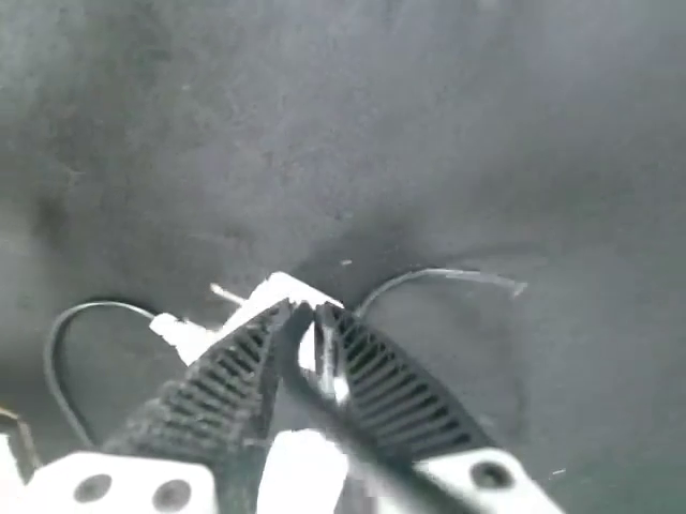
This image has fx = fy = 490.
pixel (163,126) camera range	7.1 in.
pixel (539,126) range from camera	6.9 in.
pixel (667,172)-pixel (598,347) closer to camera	Pixel (667,172).
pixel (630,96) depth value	6.7 in.
